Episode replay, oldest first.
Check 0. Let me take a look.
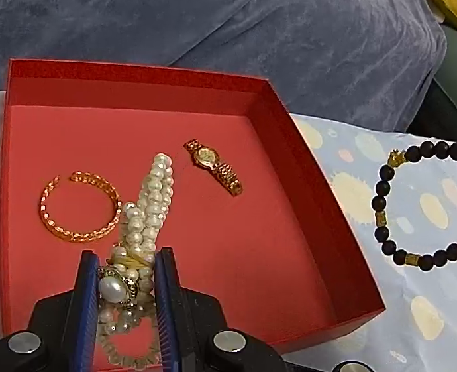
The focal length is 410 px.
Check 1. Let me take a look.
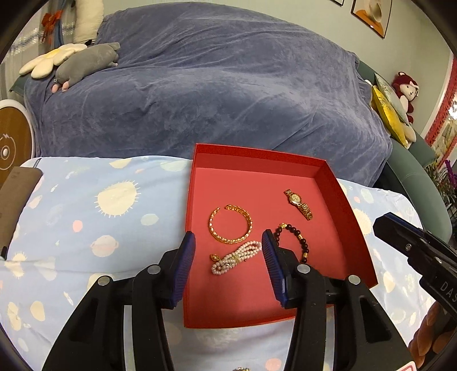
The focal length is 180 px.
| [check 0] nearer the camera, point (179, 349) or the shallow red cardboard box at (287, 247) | Point (179, 349) |
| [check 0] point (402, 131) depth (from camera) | 1.180 m |
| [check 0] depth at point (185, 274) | 0.277 m |
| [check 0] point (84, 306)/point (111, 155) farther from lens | Point (111, 155) |
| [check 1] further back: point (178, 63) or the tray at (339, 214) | Point (178, 63) |
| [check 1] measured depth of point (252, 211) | 0.255 m |
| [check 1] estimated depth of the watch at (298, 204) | 0.272 m |
